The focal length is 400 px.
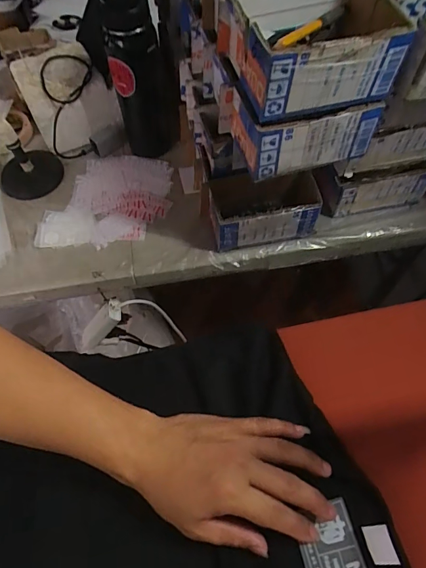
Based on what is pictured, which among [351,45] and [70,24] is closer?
[351,45]

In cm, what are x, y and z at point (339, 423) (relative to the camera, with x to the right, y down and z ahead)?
(11.8, 13.1, 37.6)

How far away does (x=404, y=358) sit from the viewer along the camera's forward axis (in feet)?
1.312

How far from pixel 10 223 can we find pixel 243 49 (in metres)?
0.482

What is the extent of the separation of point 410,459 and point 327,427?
0.246 feet

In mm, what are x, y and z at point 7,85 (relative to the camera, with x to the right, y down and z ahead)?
(-471, -455, 899)

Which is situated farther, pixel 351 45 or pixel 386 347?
pixel 386 347

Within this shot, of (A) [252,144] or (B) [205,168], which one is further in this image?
(B) [205,168]

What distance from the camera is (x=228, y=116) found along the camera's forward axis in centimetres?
50.7

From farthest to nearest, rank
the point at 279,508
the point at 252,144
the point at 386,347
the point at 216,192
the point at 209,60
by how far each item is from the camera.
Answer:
the point at 216,192 → the point at 209,60 → the point at 252,144 → the point at 386,347 → the point at 279,508

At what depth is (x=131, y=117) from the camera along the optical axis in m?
0.734

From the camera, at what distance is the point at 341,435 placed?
372 millimetres

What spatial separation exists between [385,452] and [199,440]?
17.2cm

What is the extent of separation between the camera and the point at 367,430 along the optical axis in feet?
1.224

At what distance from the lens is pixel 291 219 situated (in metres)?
0.585

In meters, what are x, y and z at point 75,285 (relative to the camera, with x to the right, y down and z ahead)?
(-0.216, 0.003, 0.622)

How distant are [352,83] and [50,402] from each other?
41.2 centimetres

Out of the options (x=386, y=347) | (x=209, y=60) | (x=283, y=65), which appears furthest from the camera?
(x=209, y=60)

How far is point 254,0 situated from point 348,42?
12.7 centimetres

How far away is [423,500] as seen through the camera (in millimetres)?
346

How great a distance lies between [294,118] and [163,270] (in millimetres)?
301

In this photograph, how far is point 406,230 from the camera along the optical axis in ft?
2.133

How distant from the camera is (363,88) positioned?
1.365ft
